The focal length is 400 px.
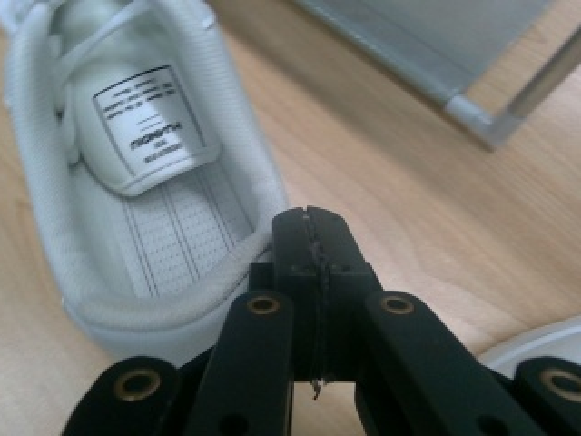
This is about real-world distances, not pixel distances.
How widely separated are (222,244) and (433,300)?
104mm

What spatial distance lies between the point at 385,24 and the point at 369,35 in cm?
1.5

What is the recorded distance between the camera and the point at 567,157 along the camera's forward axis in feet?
0.704

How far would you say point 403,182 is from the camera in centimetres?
20.9

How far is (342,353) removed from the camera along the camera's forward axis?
0.079 m

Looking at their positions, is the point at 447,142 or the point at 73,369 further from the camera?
the point at 447,142

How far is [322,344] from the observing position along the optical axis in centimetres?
7.9

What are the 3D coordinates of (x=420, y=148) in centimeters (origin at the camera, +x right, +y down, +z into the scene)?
(7.0, -3.8, 21.6)

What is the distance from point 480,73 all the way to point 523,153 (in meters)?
0.052

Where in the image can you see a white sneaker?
(151,182)

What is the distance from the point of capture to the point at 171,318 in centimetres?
14.5

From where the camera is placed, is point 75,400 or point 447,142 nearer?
point 75,400

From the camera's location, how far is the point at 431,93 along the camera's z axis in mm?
221

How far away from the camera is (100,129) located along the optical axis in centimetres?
18.7

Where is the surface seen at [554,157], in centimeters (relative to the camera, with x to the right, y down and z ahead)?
(14.0, -3.2, 21.5)

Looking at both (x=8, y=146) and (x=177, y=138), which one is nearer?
(x=177, y=138)

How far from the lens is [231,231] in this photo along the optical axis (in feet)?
0.642

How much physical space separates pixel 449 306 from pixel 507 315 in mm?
27
